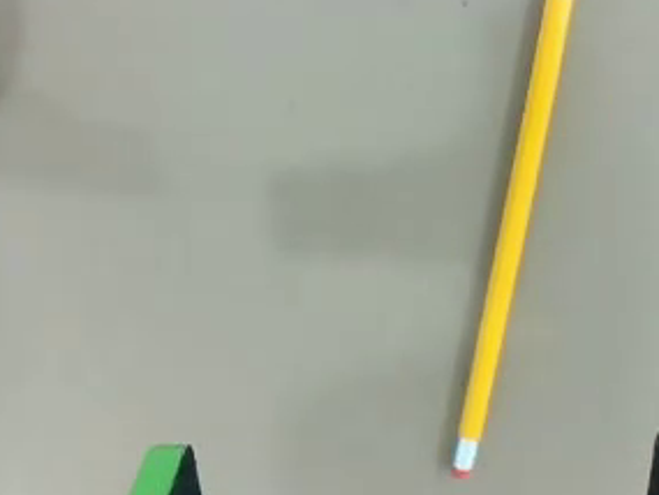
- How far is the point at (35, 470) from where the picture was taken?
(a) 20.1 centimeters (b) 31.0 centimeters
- (b) 31.0 centimeters
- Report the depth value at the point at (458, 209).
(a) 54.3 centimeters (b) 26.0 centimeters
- (b) 26.0 centimeters
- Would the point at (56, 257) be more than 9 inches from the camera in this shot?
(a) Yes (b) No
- (a) Yes
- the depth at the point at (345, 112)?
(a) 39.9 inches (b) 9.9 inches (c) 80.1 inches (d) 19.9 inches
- (b) 9.9 inches
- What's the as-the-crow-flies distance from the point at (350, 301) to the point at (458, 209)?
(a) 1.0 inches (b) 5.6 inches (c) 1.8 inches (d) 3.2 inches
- (c) 1.8 inches
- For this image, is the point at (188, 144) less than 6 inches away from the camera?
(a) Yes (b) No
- (b) No
